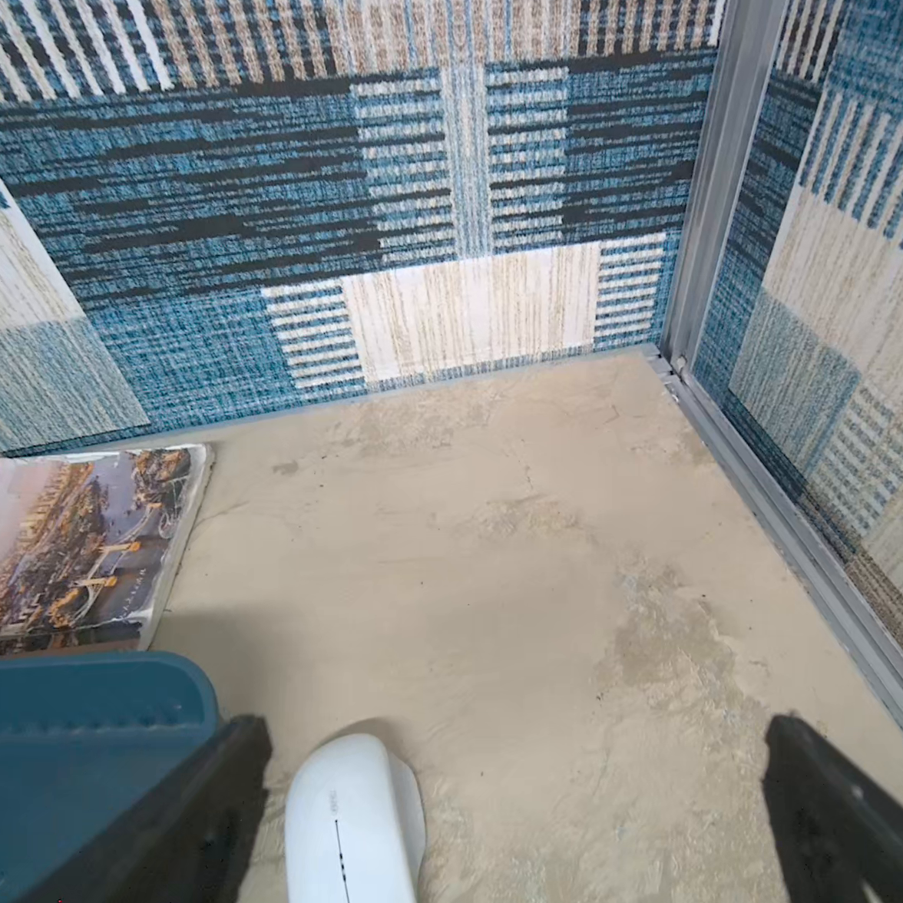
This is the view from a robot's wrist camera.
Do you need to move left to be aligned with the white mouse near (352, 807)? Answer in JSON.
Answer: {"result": true}
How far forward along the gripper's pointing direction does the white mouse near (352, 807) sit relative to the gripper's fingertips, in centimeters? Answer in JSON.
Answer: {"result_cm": 10}
